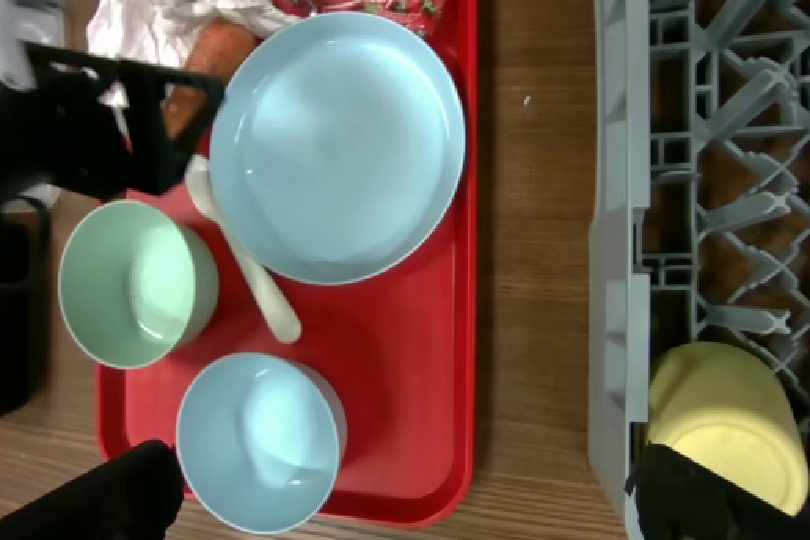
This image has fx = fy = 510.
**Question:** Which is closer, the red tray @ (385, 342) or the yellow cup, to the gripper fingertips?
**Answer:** the yellow cup

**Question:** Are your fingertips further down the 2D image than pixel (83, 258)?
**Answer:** yes

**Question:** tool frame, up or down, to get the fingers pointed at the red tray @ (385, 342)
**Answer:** down

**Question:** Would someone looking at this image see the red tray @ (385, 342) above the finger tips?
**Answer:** yes

